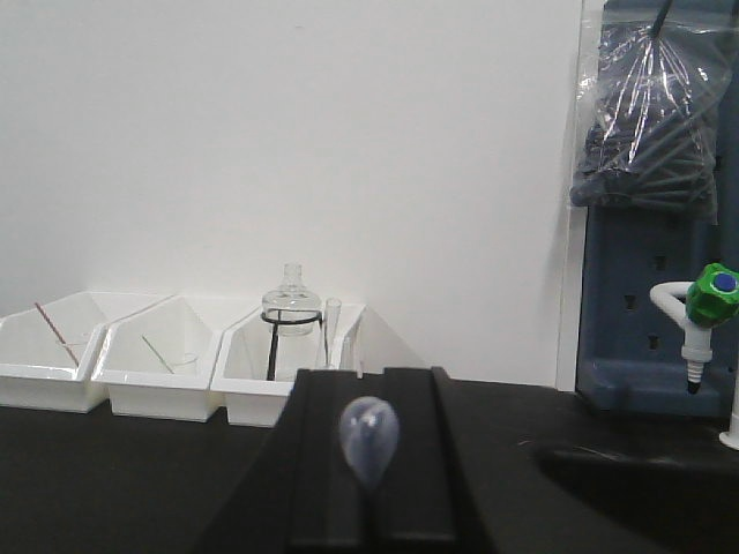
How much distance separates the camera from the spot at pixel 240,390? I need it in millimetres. 692 mm
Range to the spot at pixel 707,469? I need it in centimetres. 64.0 cm
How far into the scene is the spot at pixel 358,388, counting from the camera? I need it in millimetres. 103 mm
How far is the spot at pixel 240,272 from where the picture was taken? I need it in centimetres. 91.6 cm
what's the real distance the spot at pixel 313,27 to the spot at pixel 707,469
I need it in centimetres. 76.3 cm
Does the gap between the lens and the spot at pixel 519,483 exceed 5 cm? Yes
